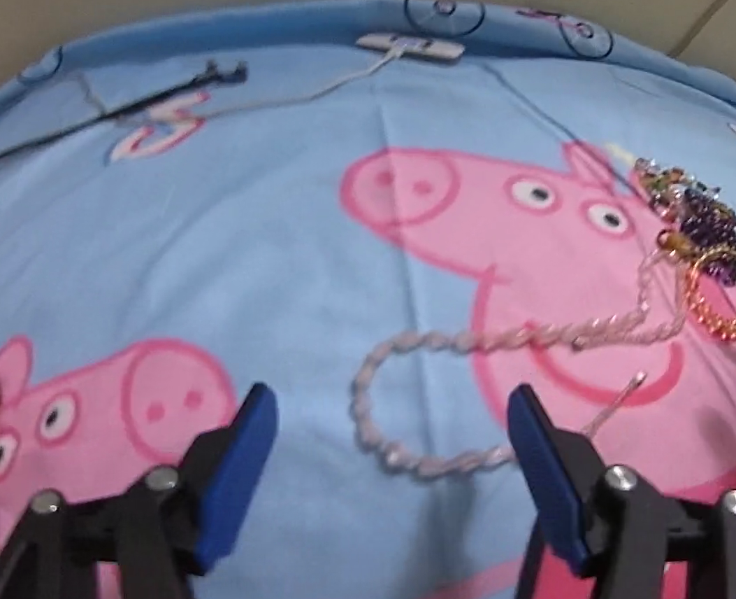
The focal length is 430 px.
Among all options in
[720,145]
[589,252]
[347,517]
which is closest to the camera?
[347,517]

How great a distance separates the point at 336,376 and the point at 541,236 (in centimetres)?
12.2

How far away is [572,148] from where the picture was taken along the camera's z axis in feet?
0.833

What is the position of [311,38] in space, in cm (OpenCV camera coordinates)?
(-5.7, -24.7, 35.4)

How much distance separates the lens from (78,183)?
0.218 m

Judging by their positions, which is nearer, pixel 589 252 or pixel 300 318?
pixel 300 318

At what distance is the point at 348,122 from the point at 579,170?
0.149 metres

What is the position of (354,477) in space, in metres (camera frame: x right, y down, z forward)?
(-0.004, 0.054, 0.125)

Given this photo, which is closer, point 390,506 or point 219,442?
point 219,442

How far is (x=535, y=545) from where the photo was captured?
0.359ft

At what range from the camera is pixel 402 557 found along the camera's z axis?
0.109 m

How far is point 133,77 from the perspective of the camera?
0.317 meters

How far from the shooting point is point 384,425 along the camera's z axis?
13.6cm

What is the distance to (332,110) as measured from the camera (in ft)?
0.885

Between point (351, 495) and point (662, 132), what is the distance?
375mm

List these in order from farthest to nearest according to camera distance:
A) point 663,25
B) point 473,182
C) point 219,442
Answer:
point 663,25 > point 473,182 > point 219,442

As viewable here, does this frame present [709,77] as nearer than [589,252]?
No

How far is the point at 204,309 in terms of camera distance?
162mm

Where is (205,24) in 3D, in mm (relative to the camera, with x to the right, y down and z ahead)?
(-161, -264, 336)

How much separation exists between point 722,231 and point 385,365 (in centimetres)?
22.5

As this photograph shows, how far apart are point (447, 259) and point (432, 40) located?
0.965 ft

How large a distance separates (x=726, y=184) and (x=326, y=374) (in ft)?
1.128

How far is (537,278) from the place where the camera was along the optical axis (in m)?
0.179
